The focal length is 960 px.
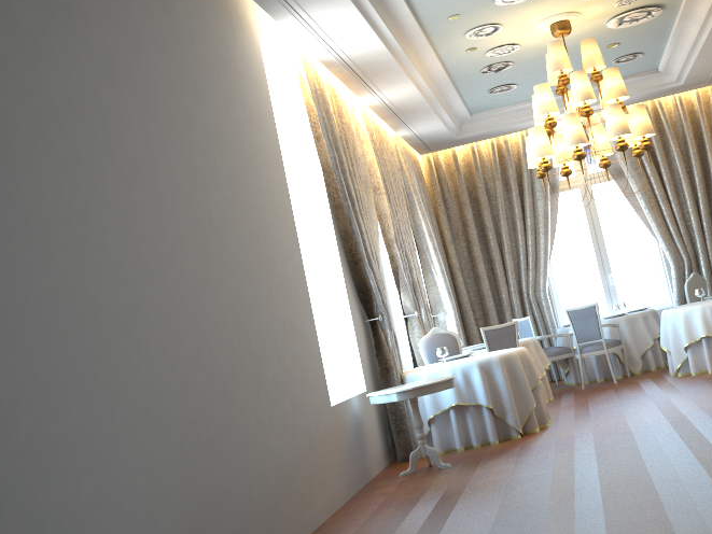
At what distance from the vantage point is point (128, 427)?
4.59 m

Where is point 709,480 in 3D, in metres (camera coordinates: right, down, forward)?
(2.11, 1.28, 5.70)

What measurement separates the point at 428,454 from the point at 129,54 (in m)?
4.72

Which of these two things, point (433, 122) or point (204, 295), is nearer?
point (204, 295)

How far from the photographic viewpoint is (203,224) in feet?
19.9

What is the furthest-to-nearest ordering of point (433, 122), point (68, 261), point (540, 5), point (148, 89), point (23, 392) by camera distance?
point (433, 122), point (540, 5), point (148, 89), point (68, 261), point (23, 392)

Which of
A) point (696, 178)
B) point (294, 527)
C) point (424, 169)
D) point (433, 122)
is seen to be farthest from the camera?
point (424, 169)

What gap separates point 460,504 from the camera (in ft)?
22.0

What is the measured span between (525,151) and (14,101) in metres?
12.1

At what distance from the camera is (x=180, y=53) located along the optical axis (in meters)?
6.32

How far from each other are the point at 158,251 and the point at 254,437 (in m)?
1.51

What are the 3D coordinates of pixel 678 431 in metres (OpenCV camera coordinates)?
(2.62, 1.34, 7.75)

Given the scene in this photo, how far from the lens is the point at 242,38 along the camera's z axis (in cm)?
783

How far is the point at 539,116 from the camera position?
10.4m

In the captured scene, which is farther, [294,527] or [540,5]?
[540,5]

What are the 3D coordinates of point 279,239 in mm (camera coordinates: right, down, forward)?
(-605, -220, 7625)

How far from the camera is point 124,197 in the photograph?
16.6 feet

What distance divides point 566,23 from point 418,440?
15.9 ft

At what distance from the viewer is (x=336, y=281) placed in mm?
9497

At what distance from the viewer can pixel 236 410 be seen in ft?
19.6

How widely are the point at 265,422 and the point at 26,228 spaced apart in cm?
274

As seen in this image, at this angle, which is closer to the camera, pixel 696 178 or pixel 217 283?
pixel 217 283

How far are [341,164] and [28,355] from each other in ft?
20.2
